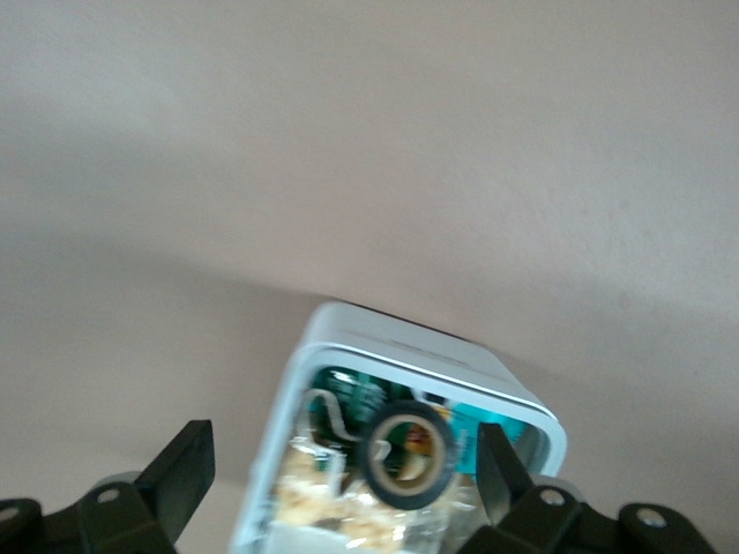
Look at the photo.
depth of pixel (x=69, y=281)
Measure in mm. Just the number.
324
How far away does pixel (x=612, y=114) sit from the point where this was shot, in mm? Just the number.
314
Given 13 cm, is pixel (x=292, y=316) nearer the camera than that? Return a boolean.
False
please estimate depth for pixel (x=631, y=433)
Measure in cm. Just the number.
36.2
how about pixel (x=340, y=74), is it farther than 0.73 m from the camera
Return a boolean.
False
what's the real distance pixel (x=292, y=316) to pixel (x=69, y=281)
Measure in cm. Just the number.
16.4
